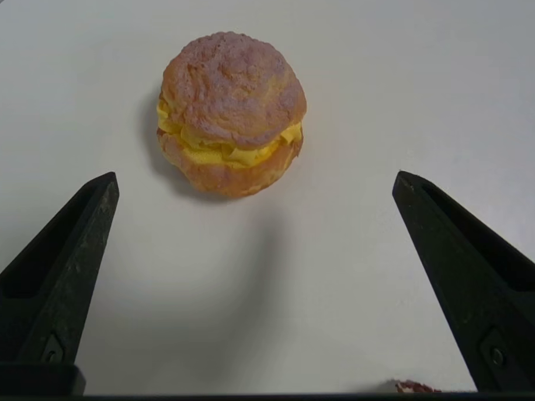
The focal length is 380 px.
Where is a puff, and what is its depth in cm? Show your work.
Location: (231, 113)
Edges: (223, 196), (238, 33)
Span in pixels = √((238 - 223)² + (196 - 33)²) = 164 px
Physical span ≈ 7.6 cm
Depth = focal length × physical span / span in pixels = 380 × 7.6 / 164 = 17.6 cm
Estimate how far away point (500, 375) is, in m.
0.07
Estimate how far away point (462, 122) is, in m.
0.21
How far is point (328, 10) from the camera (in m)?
0.23
